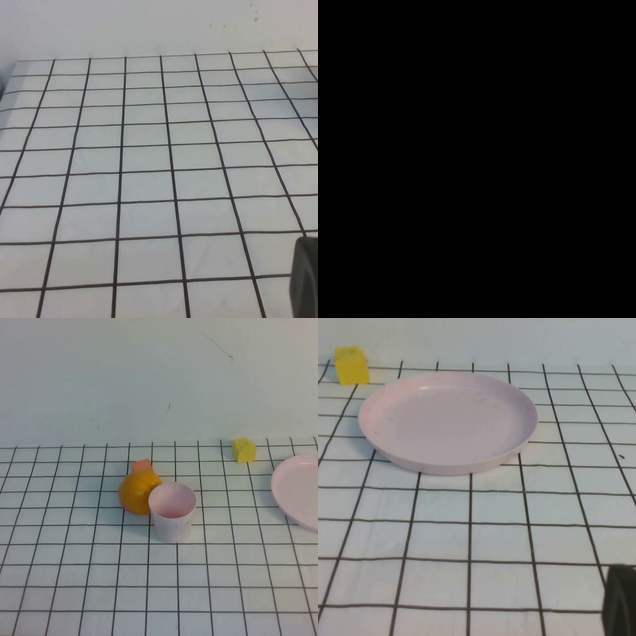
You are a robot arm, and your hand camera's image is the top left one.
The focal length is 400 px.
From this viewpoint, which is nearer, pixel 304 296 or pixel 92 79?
pixel 304 296

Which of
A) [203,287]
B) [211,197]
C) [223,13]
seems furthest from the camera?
[223,13]

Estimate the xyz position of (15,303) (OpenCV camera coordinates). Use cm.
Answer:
(-11.3, 11.4, 32.2)

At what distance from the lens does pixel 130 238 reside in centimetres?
37.2

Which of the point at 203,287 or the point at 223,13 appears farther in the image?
the point at 223,13

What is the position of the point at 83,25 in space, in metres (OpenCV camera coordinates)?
(-0.116, -0.206, 0.631)

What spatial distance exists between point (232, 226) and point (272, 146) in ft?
0.463

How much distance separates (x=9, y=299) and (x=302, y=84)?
1.583 feet

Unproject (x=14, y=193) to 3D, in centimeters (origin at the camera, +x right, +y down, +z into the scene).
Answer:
(-14.9, 3.5, 42.2)

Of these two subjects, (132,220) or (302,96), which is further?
(302,96)

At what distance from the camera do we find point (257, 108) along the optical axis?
1.788 ft

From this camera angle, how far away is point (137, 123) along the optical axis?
52.0 centimetres

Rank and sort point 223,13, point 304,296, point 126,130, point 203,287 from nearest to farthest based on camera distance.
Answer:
point 304,296, point 203,287, point 126,130, point 223,13

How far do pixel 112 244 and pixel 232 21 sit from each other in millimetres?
436

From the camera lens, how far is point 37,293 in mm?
328

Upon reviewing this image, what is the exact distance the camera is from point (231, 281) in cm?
33.4

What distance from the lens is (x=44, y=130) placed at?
51.1cm

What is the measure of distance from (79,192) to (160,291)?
0.475 ft

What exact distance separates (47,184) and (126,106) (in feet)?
0.567

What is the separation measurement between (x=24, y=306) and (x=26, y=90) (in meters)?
0.353

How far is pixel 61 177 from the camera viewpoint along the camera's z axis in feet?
1.443

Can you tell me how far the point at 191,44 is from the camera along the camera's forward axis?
2.175ft

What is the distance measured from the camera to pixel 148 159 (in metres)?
0.462
